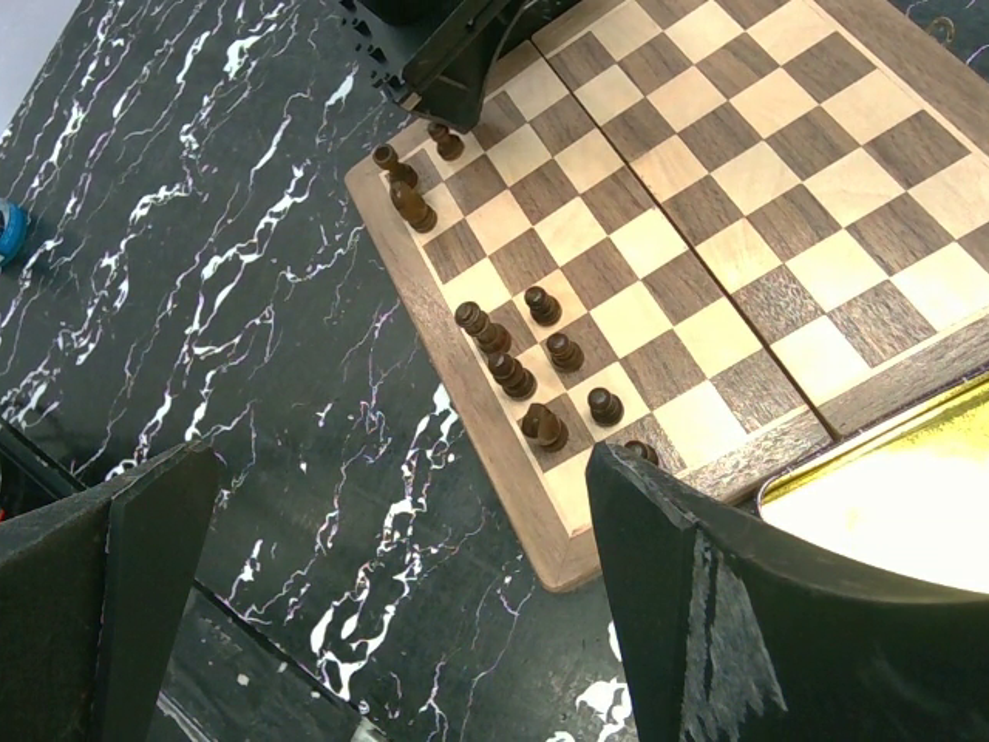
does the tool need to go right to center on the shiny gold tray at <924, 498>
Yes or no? yes
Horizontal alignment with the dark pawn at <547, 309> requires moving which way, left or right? right
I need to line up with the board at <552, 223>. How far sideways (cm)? 7.6 to the right
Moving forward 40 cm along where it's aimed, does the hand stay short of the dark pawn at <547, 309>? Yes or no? no
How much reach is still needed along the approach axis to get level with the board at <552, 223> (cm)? 21.5
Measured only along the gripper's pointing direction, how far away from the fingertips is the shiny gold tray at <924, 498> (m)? 0.057
